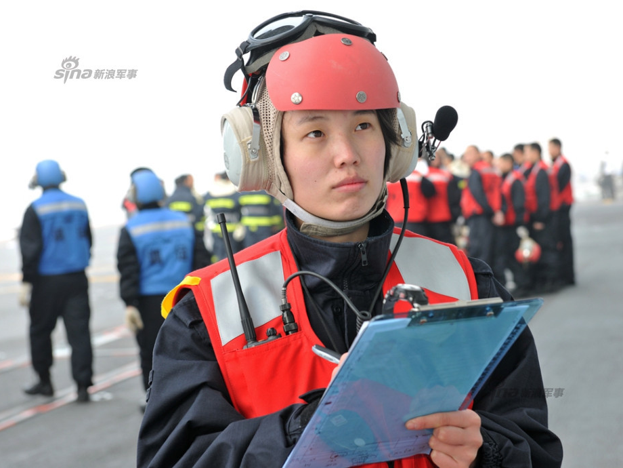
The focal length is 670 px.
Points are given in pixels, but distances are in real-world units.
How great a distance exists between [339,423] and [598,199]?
29955 millimetres

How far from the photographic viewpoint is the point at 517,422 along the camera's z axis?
4.55ft

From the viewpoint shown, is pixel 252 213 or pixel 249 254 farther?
pixel 252 213

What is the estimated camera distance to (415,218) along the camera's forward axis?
784 centimetres

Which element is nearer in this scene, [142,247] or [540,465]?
[540,465]

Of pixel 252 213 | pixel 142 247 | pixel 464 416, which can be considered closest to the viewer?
pixel 464 416

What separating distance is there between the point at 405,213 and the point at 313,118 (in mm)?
343

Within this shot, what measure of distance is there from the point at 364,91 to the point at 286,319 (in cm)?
50

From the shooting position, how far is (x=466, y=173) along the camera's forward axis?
11.0 meters

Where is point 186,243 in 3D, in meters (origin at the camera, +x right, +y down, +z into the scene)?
(-0.93, 0.07, 4.98)

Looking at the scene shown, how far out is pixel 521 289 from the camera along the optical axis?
8.88 metres

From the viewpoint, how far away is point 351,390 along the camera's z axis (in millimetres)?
1088

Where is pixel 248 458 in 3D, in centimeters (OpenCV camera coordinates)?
(-11, 41, 121)

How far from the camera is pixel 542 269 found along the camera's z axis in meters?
9.02

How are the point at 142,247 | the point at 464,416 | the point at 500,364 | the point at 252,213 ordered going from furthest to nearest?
1. the point at 252,213
2. the point at 142,247
3. the point at 500,364
4. the point at 464,416

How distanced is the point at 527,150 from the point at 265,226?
364 cm

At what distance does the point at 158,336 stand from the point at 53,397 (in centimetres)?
483

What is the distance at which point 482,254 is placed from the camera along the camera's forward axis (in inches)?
344

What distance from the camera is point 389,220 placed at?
5.02 ft

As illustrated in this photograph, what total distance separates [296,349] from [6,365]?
6.40 m

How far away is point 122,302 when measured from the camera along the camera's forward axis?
1037 centimetres

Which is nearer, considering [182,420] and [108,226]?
[182,420]

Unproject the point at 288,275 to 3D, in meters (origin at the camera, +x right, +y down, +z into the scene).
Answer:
(-0.05, 0.09, 1.47)
